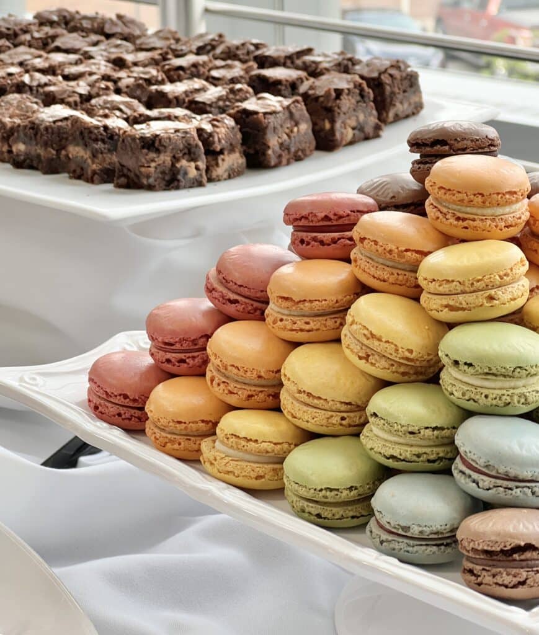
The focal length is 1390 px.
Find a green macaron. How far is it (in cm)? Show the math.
Location: (412, 427)
Endpoints: (368, 423), (455, 431)
Span in pixels = √((455 − 368)² + (431 − 423)²) = 87 px
Physical span ≈ 3.7 cm
Distance from the camera = focal length × physical span ÷ span in pixels = 1390 × 3.7 ÷ 87 = 59.1 cm
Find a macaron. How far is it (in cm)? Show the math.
Location: (474, 281)
Endpoints: (423, 289), (525, 273)
Span in pixels = √((525 − 423)² + (289 − 273)²) = 103 px
Physical span ≈ 4.3 cm
Distance from the camera = focal length × physical span ÷ span in pixels = 1390 × 4.3 ÷ 103 = 58.0 cm
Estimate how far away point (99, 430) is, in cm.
65.3
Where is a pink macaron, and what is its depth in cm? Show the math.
Location: (244, 279)
Endpoints: (216, 308), (276, 247)
Span in pixels = √((276 − 216)² + (308 − 247)²) = 86 px
Physical span ≈ 4.1 cm
Distance from the camera = focal length × physical span ÷ span in pixels = 1390 × 4.1 ÷ 86 = 66.3 cm
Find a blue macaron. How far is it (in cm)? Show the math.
Location: (419, 517)
Endpoints: (367, 532), (480, 501)
Span in pixels = √((480 − 367)² + (532 − 501)²) = 117 px
Physical span ≈ 4.8 cm
Distance from the camera = focal length × physical span ÷ span in pixels = 1390 × 4.8 ÷ 117 = 57.0 cm
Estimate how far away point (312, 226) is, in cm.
65.5
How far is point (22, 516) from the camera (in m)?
0.748
